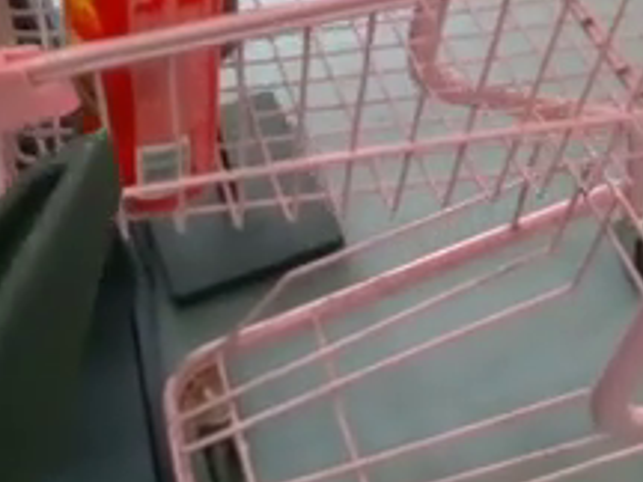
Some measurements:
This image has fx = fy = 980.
I'm checking: the point at x=611, y=310 further than 20 in from the camera? True or false?
Answer: true
For this image, determine the depth of the point at x=168, y=418. Tell me briefly.
Answer: Roughly 37.0 in.
please estimate depth for the point at x=177, y=447
Tell me briefly.
Answer: About 36.5 in.
What's the depth of the point at x=549, y=406 in this frame? Answer in a sentence.
Answer: Its depth is about 41.7 in.
